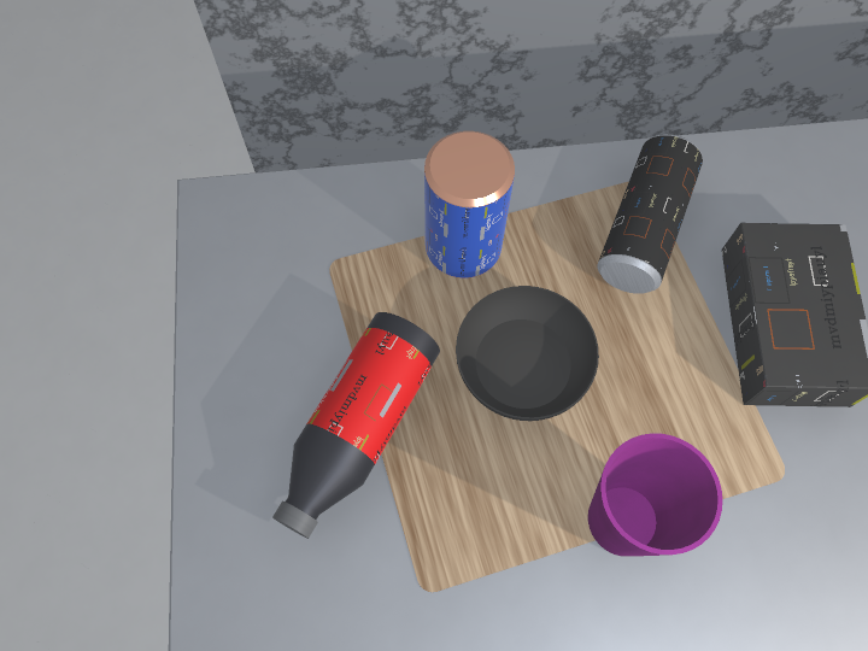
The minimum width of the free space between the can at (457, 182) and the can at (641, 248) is 8 cm.
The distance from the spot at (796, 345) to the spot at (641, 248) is 14 cm.
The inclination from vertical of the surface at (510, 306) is 38°.
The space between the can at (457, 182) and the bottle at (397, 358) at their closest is 7 cm.
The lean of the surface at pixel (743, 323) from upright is 0°.
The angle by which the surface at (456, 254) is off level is 90°.
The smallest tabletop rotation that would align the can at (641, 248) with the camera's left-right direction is 67°.
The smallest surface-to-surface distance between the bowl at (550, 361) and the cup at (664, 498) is 6 cm.
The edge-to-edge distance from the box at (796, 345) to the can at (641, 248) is 4 cm.
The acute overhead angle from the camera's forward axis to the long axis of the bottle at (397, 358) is 28°.
